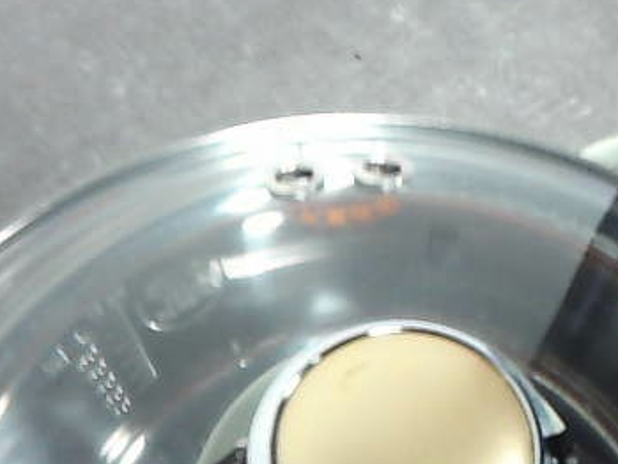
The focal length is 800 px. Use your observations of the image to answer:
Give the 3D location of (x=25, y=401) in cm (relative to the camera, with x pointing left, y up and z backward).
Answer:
(6.8, -4.1, -20.2)

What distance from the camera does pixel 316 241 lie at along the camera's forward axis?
225 millimetres

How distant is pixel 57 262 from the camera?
8.34 inches

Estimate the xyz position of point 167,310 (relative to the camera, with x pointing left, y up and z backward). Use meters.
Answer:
(0.037, -0.021, -0.218)

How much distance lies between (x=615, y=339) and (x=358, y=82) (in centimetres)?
24.7

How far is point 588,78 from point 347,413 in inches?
14.26

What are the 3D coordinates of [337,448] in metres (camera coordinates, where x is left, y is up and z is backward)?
(-0.004, -0.030, -0.110)

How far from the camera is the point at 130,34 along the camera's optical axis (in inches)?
18.12

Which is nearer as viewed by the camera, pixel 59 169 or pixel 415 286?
pixel 415 286

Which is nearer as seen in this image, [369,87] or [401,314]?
[401,314]

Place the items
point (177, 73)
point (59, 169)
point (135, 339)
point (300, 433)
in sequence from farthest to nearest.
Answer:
point (177, 73)
point (59, 169)
point (135, 339)
point (300, 433)

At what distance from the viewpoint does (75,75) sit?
17.51 inches

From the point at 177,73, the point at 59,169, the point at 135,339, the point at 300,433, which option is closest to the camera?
the point at 300,433

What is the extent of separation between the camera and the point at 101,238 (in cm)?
21.6

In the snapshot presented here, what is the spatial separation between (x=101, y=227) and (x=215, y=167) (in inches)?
1.32

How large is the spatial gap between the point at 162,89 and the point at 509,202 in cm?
25.7

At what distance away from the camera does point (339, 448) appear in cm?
11.0

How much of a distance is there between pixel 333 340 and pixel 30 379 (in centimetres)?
10.9

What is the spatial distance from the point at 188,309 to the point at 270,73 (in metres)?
0.243

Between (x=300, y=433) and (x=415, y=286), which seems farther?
(x=415, y=286)

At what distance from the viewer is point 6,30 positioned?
1.528ft

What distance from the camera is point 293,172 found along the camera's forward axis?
0.224 m

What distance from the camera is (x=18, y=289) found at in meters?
0.207
